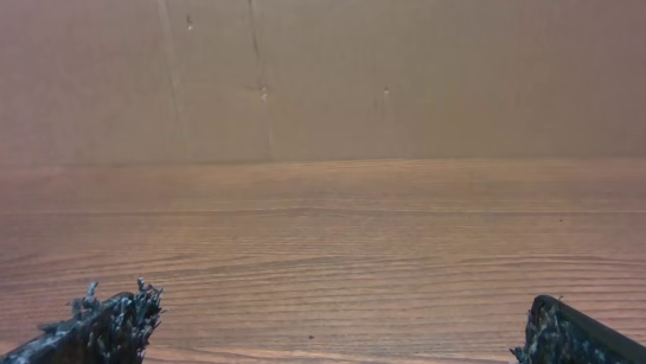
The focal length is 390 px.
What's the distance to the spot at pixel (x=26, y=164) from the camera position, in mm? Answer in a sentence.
The camera sees the spot at pixel (x=26, y=164) at a depth of 723 millimetres.
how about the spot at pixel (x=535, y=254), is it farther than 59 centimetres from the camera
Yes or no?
no
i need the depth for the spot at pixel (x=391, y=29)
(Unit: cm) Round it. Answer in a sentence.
The spot at pixel (x=391, y=29) sits 54 centimetres from the camera.
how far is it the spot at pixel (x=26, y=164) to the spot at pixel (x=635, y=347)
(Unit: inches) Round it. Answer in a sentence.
The real-world distance between the spot at pixel (x=26, y=164) and the spot at pixel (x=635, y=347) is approximately 35 inches.
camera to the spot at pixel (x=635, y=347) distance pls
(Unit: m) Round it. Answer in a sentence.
The estimated depth of the spot at pixel (x=635, y=347) from the camera is 0.07 metres.
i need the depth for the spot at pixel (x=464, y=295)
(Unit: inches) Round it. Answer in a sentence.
The distance between the lens and the spot at pixel (x=464, y=295) is 14 inches.
